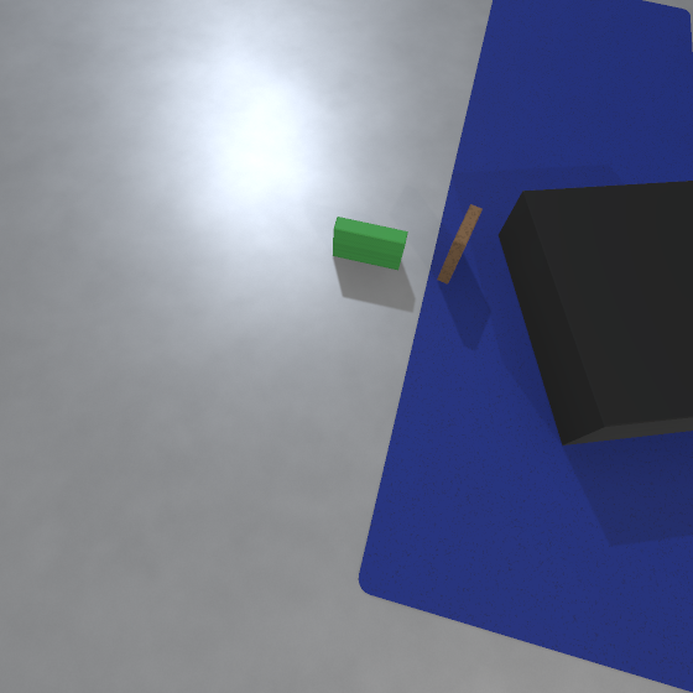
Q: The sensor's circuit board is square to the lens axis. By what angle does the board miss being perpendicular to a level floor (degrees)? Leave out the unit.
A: 66
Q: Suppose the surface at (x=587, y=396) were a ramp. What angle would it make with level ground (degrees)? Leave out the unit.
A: 89
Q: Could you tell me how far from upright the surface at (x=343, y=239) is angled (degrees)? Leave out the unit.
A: 0
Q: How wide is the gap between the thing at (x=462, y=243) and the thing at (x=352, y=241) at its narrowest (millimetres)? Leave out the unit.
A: 30
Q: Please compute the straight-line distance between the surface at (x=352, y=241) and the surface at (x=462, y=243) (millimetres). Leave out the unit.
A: 79
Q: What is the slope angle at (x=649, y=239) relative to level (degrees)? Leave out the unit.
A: 0
